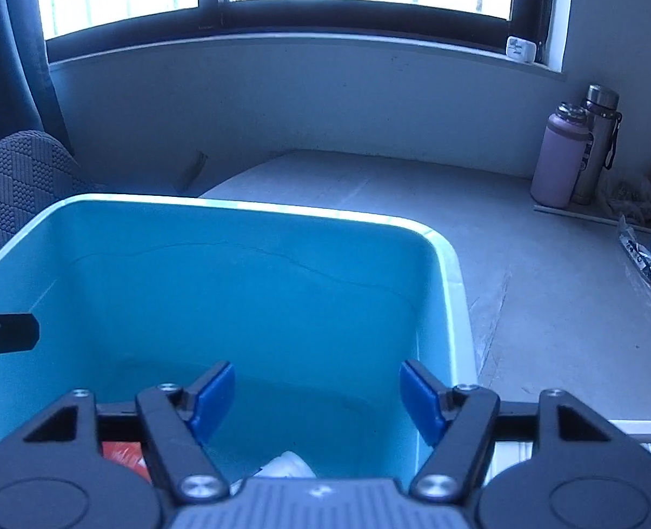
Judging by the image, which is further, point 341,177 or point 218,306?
point 341,177

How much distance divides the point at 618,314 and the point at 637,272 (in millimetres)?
148

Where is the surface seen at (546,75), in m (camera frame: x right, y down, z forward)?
(0.428, -0.366, 0.628)

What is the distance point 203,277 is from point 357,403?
0.167 metres

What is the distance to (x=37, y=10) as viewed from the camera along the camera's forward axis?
624mm

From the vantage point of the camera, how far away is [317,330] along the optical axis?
12.15 inches

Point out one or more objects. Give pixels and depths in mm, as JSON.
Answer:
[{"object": "pink bottle", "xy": [557, 159], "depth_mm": 619}, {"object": "steel flask", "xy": [597, 143], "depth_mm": 613}]

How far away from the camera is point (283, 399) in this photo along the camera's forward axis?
340 millimetres

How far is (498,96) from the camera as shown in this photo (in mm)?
680

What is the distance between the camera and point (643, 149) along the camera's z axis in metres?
0.634

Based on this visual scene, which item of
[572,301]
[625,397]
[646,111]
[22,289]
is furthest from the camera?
[646,111]

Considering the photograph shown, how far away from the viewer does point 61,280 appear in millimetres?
290

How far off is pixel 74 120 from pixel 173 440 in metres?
1.088

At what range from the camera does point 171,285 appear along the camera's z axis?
31.4 centimetres

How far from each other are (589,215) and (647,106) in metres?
0.290

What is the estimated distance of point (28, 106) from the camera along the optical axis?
2.319 ft

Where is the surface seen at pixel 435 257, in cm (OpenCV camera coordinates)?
(6.7, -0.4, 23.9)

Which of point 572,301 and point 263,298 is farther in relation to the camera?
point 572,301
